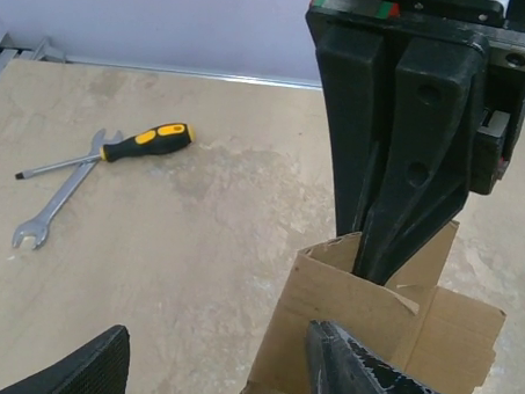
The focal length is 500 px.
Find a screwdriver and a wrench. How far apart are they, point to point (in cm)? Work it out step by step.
Screwdriver: at (170, 137), depth: about 54.1 cm
Wrench: at (34, 227), depth: about 51.3 cm
Offset in the image plane: about 16.8 cm
Depth offset = 54.1 - 51.3 = 2.8 cm
Total distance = sqrt(offset in the image plane^2 + depth offset^2) = sqrt(16.8^2 + 2.8^2) = 17.0 cm
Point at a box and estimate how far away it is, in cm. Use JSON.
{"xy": [430, 328], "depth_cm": 35.1}
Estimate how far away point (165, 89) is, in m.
0.617
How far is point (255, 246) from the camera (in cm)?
49.5
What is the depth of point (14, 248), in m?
0.506
